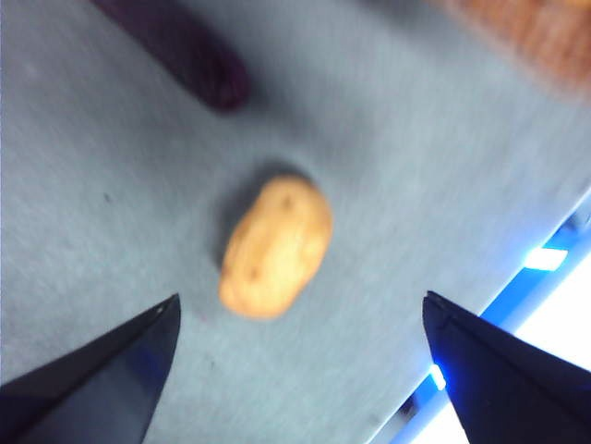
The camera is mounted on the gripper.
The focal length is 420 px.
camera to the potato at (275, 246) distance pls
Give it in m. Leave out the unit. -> 0.245
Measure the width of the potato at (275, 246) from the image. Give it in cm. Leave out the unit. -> 5.7
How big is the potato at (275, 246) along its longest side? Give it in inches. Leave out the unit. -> 3.6
